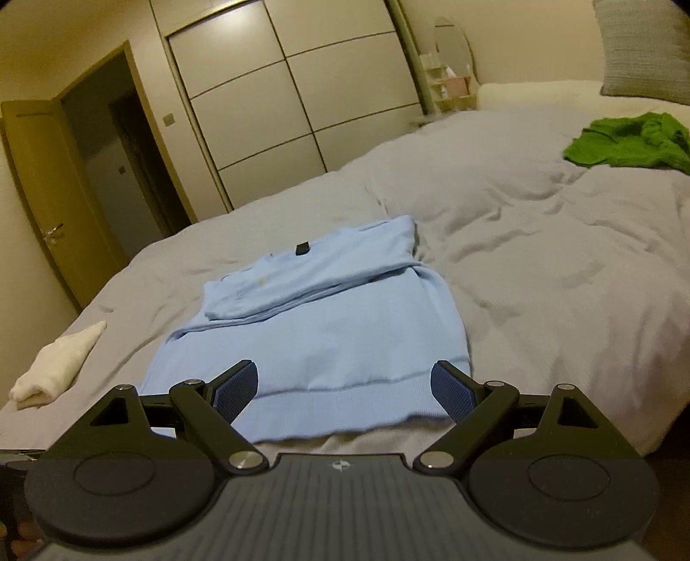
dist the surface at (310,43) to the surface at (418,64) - 0.89 m
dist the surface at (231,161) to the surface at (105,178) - 1.73 m
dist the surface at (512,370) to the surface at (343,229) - 0.53 m
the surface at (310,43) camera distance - 1.95 m
